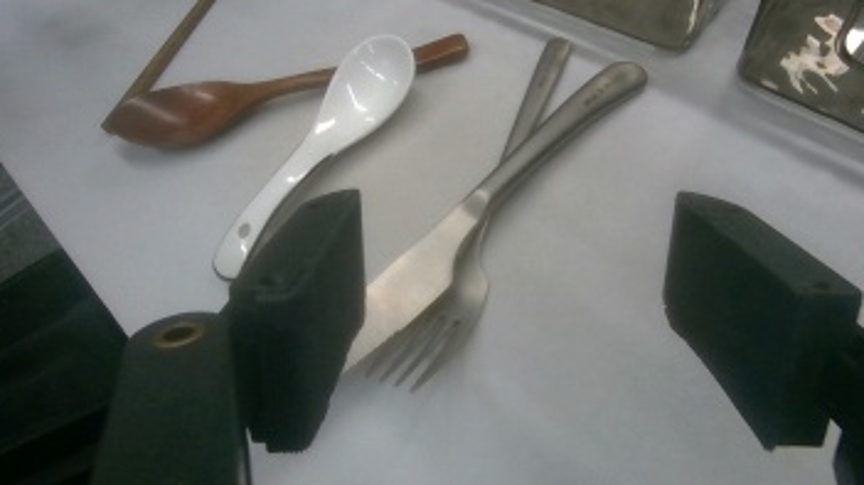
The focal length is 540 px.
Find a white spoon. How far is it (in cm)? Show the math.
Location: (368, 87)
Edge pixels: (227, 233), (407, 44)
Size in pixels = sqrt((407 - 227)^2 + (233 - 44)^2) = 261 px
Physical size ≈ 11.8 cm
Depth = focal length * physical size / size in pixels = 540 * 11.8 / 261 = 24.4 cm
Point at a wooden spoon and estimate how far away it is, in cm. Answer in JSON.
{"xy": [176, 116], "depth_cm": 25.9}
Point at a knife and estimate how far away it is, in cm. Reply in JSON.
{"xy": [414, 281], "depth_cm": 19.6}
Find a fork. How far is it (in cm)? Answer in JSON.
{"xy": [436, 331], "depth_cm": 19.5}
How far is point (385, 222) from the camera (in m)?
0.228
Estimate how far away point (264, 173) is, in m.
0.253
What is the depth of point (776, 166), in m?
0.218
